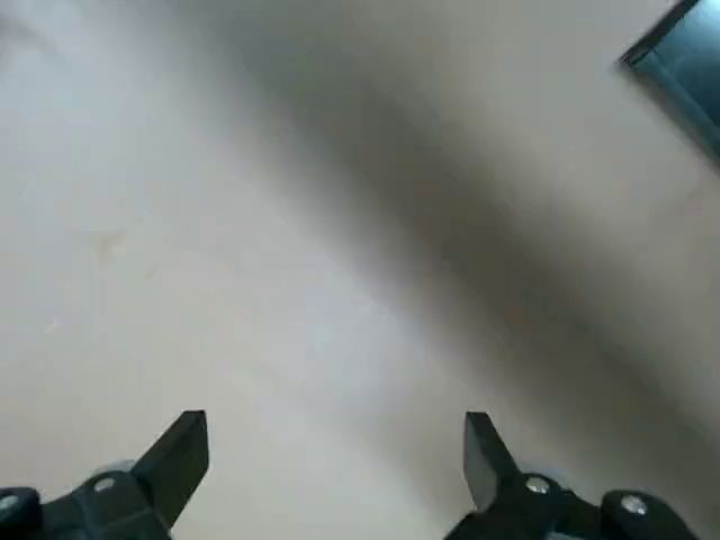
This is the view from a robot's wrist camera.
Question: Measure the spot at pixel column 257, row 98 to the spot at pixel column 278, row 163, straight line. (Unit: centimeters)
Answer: ~6.8 centimeters.

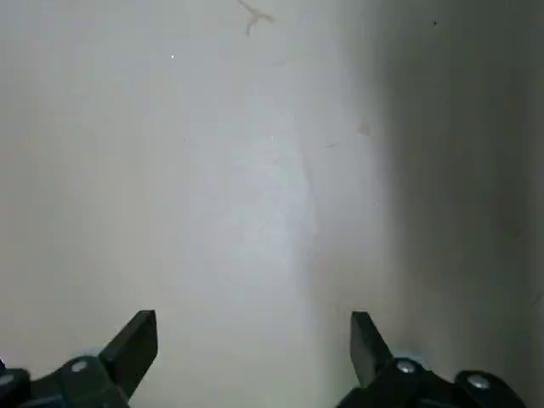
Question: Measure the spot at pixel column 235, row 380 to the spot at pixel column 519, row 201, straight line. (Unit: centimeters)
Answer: ~55.2 centimeters.

